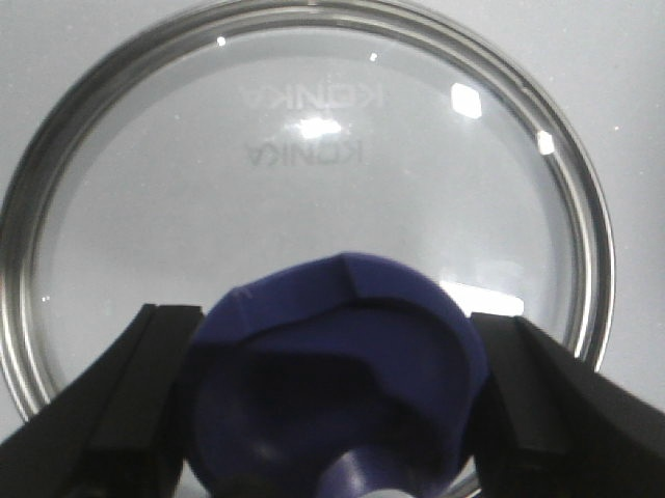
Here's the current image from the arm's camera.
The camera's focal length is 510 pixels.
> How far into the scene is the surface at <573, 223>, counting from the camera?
Approx. 0.157 m
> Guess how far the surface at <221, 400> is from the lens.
Approx. 0.082 m
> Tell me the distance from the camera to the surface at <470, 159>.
Approx. 0.153 m
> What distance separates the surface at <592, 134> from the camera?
Approx. 0.155 m
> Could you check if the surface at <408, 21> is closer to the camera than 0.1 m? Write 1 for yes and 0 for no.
0
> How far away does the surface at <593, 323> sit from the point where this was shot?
Approx. 0.162 m
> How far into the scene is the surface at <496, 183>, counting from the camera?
Approx. 0.155 m
